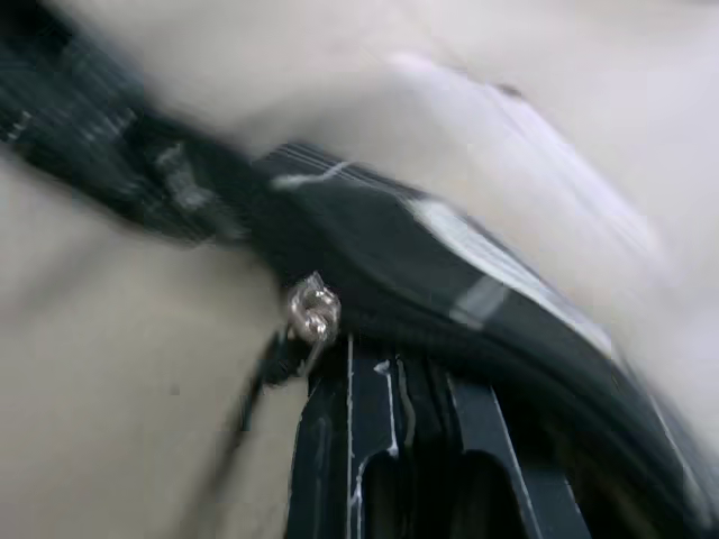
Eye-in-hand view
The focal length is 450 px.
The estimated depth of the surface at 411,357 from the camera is 3 in.
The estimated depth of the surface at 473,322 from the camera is 3 in.
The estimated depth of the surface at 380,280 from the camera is 3 in.
